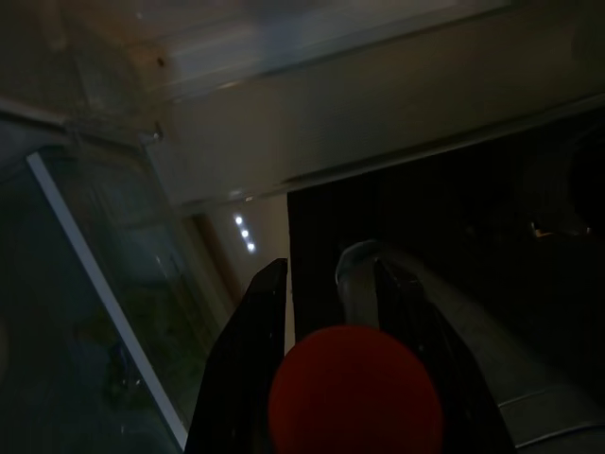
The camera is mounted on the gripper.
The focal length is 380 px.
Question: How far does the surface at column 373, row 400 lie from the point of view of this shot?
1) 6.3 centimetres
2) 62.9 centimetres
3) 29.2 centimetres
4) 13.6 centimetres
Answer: 1) 6.3 centimetres

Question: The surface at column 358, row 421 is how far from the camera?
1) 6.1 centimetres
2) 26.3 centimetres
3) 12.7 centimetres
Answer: 1) 6.1 centimetres

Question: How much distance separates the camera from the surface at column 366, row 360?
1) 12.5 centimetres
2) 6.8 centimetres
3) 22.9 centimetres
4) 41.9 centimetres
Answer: 2) 6.8 centimetres

